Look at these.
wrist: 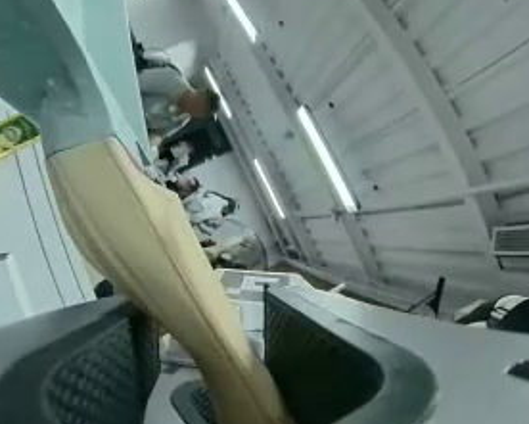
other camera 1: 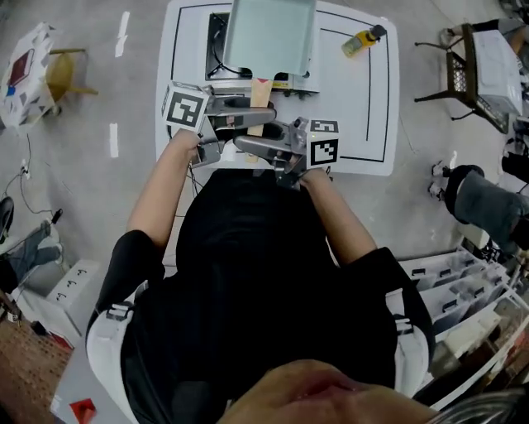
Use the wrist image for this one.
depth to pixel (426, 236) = 2.90 m.
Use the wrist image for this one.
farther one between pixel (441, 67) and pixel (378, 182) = Pixel (378, 182).
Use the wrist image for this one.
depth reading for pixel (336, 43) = 2.54 m.
